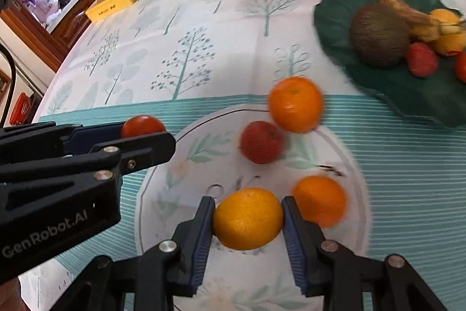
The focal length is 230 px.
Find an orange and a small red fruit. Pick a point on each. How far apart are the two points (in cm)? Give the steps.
Orange: pixel (295, 102), depth ≈ 16.5 cm
Small red fruit: pixel (262, 139), depth ≈ 16.6 cm
Offset across the image ≈ 3.7 cm
Depth offset = 16.6 − 16.5 = 0.1 cm
Distance = √(offset across the image² + depth offset²) = √(3.7² + 0.1²) = 3.7 cm
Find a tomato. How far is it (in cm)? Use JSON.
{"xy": [137, 126], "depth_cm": 12.9}
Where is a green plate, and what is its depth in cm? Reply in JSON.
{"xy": [441, 99], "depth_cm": 15.9}
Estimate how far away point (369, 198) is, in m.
0.153
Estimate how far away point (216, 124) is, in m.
0.216
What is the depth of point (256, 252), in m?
0.158
